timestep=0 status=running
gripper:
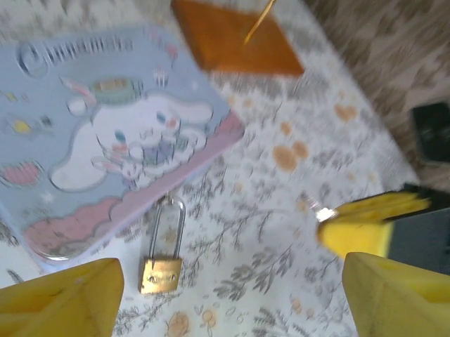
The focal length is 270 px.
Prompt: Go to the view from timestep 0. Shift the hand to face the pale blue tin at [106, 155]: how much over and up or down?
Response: 3.0in left and 0.3in up

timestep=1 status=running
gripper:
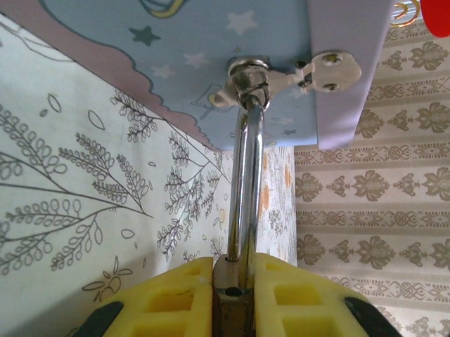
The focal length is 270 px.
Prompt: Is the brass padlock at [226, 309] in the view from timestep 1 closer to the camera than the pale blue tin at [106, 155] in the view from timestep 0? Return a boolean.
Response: true

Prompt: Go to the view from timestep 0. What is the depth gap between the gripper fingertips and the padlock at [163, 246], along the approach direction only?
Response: about 4.4in

